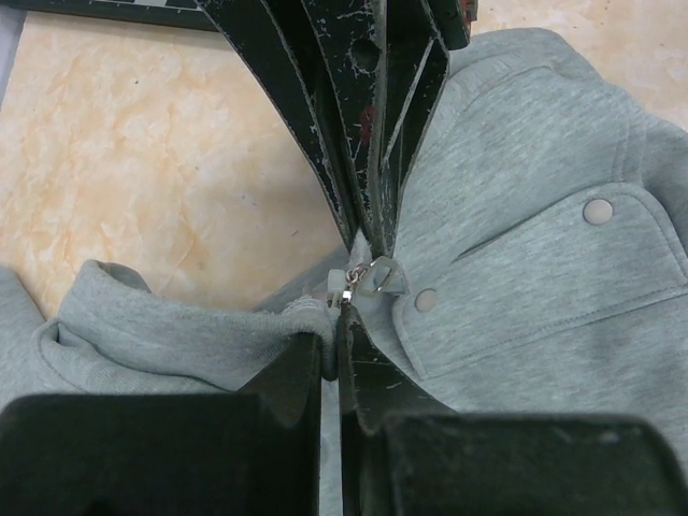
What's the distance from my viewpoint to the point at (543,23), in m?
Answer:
0.355
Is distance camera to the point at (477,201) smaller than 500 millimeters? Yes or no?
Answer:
yes
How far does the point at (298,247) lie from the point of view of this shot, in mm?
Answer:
359
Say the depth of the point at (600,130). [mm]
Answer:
251
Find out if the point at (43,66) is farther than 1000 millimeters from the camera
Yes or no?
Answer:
no
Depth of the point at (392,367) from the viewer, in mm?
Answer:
96
